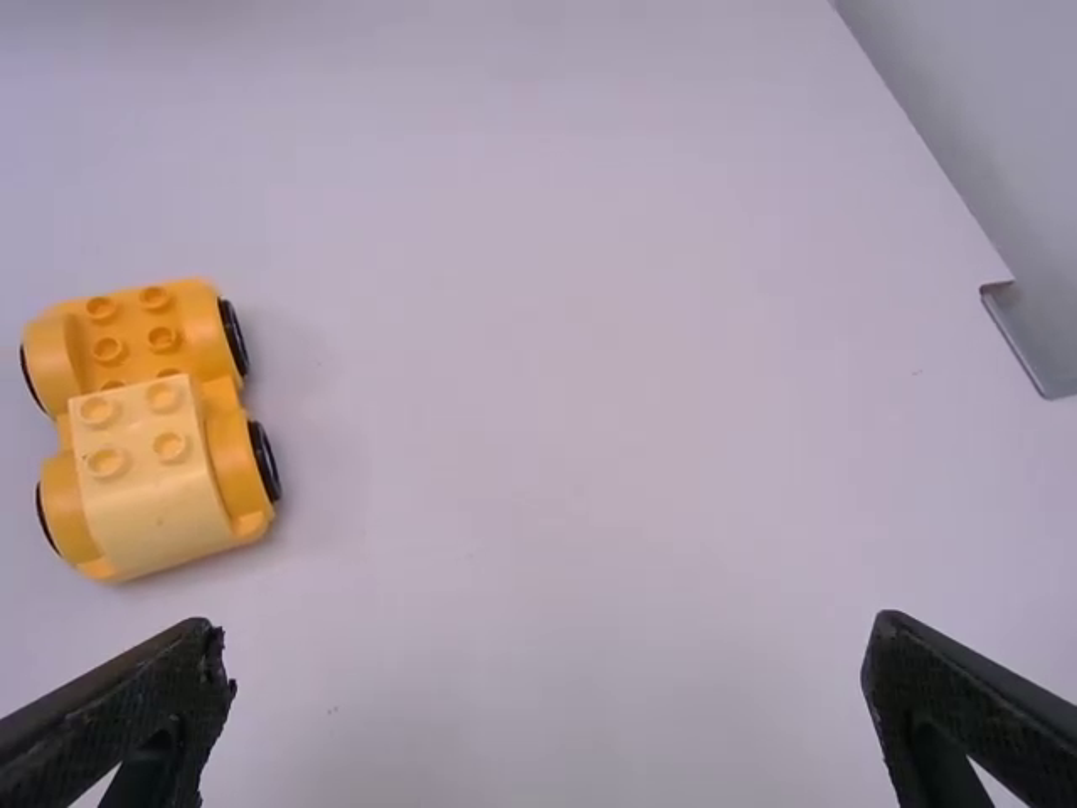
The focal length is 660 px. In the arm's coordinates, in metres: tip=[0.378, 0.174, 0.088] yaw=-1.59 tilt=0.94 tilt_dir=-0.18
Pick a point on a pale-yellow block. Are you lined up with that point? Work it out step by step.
Pale-yellow block: pixel (152, 500)
Where the gripper would land if lowered straight down: (464, 705)
Error right in the image ≈ -0.091 m
Error up in the image ≈ 0.048 m
Image right, in the arm's axes = (cos(yaw), sin(yaw)) = (cos(-1.59), sin(-1.59)) = (-0.019, -1.000)
Image up, in the arm's axes = (-sin(yaw), cos(yaw)) = (1.000, -0.019)
Move = error right × image right + error up × image up = -0.091 × (-0.019, -1.000) + 0.048 × (1.000, -0.019) = (0.050, 0.090) m
Target = tip + move = (0.378, 0.174) + (0.050, 0.090) = (0.428, 0.264) m
Length of the move = √(0.050² + 0.090²) = 0.103 m
Lined up (within 0.02 m)? 0.103 ≥ 0.02, so no
